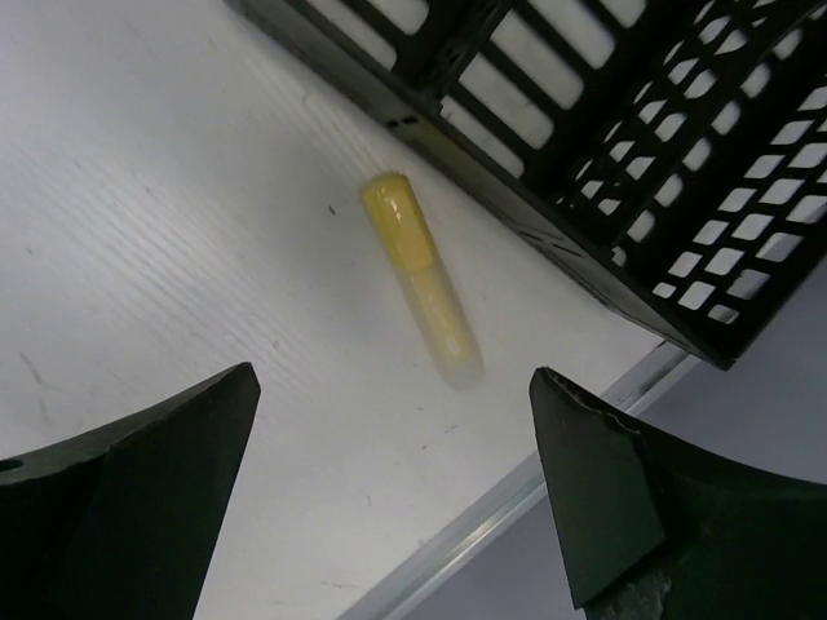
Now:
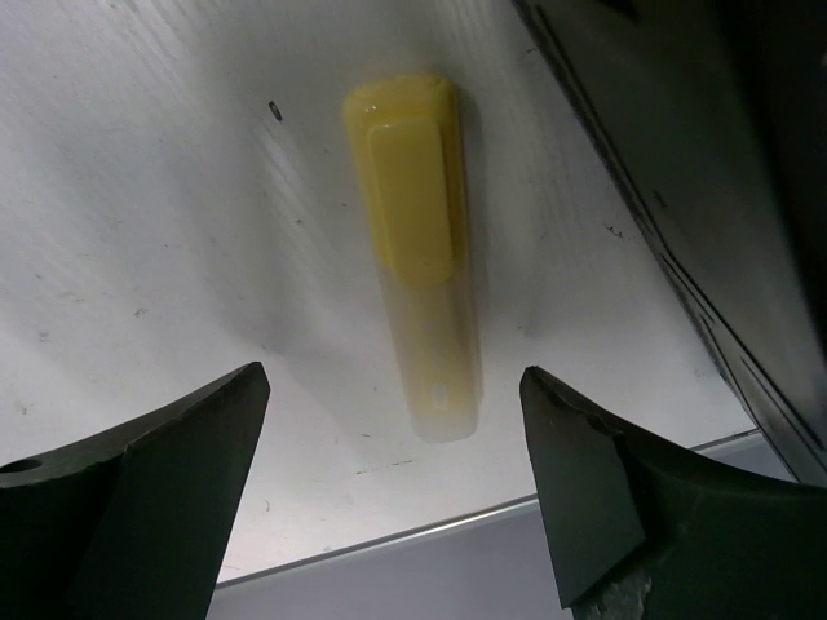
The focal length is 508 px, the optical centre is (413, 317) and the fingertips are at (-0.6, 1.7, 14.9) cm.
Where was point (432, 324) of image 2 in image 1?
[431, 292]
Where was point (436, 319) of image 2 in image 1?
[432, 288]
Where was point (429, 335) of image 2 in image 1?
[432, 300]
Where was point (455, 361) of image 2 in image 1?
[452, 313]
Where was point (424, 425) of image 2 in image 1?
[450, 373]
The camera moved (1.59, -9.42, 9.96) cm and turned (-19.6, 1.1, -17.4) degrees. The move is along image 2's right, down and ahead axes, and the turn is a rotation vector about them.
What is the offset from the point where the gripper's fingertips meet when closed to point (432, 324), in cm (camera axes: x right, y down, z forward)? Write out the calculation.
Match in image 1: (431, 292)
Lens distortion: small
Without the rotation = (431, 292) rotated by (19.6, -1.1, 17.4) degrees = (457, 116)
Disparity in y = 116 − 324 = -208 px
Pixels from centre = 116 − 317 = -201 px
Depth = (focal length × move down − pixels from centre × move ahead) ÷ disparity = (508 × (-9.42) − (-201) × 9.96) ÷ (-208) = (-4785.36 − (-2001.96)) ÷ (-208) = -2783.4 ÷ (-208) = 13.4 cm
Right of the camera = (x − centre x) × depth ÷ focal length = (432 − 413) × 13.4 ÷ 508 = 0.5 cm
Down from the camera = (y − centre y) × depth ÷ focal length = (324 − 317) × 13.4 ÷ 508 = 0.2 cm
Offset = (right, down, depth) − fingertips = (0.5, 0.2, 13.4) − (-0.6, 1.7, 14.9) = (1.1, -1.5, -1.5) cm
Between the fingers? no
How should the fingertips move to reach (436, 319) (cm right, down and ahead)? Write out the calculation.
Match in image 1: (432, 288)
Lens distortion: small
Without the rotation = (432, 288) rotated by (19.6, -1.1, 17.4) degrees = (460, 112)
Disparity in y = 112 − 319 = -207 px
Pixels from centre = 112 − 317 = -205 px
Depth = (focal length × move down − pixels from centre × move ahead) ÷ disparity = (508 × (-9.42) − (-205) × 9.96) ÷ (-207) = (-4785.36 − (-2041.8)) ÷ (-207) = -2743.56 ÷ (-207) = 13.3 cm
Right of the camera = (x − centre x) × depth ÷ focal length = (436 − 413) × 13.3 ÷ 508 = 0.6 cm
Down from the camera = (y − centre y) × depth ÷ focal length = (319 − 317) × 13.3 ÷ 508 = 0.1 cm
Offset = (right, down, depth) − fingertips = (0.6, 0.1, 13.3) − (-0.6, 1.7, 14.9) = (1.2, -1.6, -1.6) cm
Between the fingers? no
